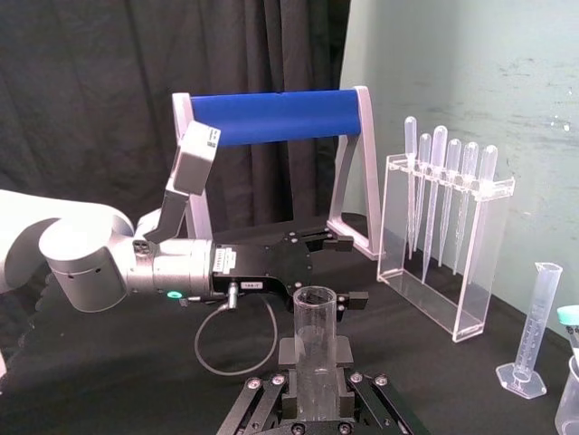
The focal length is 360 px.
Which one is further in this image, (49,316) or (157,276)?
(49,316)

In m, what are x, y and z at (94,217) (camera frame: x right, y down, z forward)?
(-0.175, -0.005, 0.313)

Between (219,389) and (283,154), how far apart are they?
2.461ft

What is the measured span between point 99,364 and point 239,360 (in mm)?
158

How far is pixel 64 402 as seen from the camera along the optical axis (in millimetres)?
355

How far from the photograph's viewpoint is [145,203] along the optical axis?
46.46 inches

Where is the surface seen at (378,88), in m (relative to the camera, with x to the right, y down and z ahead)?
(0.274, -0.431, 1.134)

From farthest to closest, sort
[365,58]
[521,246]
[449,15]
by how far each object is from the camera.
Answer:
[365,58] → [449,15] → [521,246]

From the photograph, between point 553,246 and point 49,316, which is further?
point 553,246

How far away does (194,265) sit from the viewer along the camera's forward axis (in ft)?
1.082

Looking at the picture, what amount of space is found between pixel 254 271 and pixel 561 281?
0.644 metres

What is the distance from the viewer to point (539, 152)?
0.675 metres

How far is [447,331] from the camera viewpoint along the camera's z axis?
1.421 feet

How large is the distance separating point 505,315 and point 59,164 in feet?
3.955

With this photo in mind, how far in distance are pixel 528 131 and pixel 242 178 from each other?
0.731 m

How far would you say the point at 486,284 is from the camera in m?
0.403

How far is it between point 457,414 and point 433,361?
67mm

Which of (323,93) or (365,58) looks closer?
(323,93)

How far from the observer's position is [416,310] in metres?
0.475

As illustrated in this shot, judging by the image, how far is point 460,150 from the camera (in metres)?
0.393

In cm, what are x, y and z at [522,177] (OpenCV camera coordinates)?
(46.6, -9.4, 71.7)

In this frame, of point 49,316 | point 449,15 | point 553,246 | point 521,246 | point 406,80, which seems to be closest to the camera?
point 49,316

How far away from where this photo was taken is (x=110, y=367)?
1.302ft
